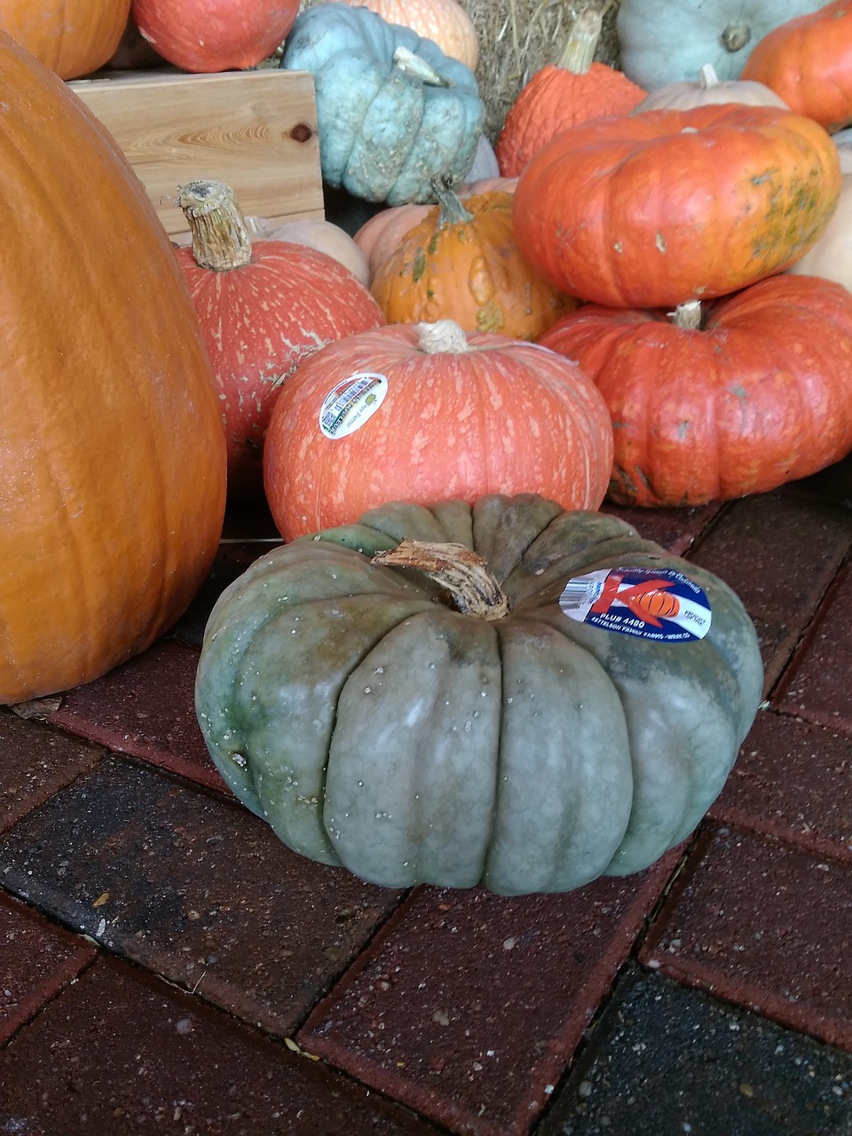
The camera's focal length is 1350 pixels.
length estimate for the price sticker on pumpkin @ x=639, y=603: 3.0 inches.
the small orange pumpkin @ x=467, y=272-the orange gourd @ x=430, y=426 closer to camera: The orange gourd.
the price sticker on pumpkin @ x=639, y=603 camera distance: 27.1 inches.
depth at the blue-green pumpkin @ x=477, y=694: 25.8 inches.
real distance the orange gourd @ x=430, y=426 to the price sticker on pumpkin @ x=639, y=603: 8.1 inches.
